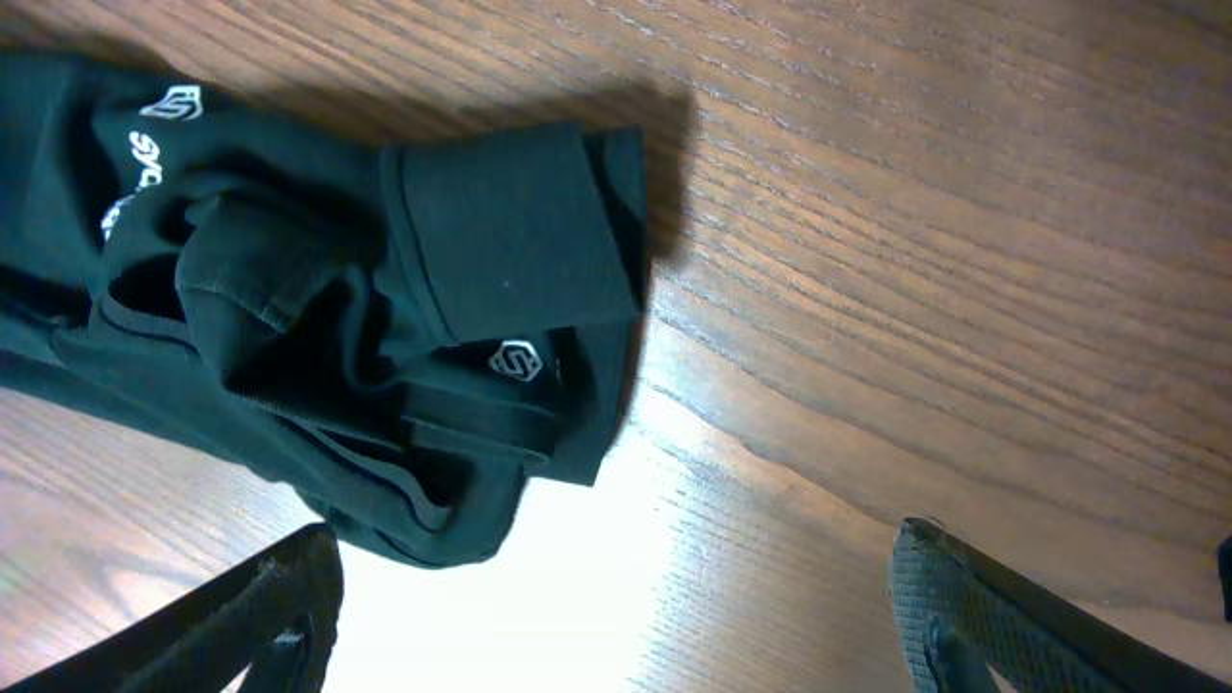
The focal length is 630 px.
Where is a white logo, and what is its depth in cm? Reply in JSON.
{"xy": [514, 362], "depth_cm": 22.0}
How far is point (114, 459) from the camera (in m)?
0.316
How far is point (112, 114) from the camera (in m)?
0.234
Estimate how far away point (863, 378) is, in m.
0.219
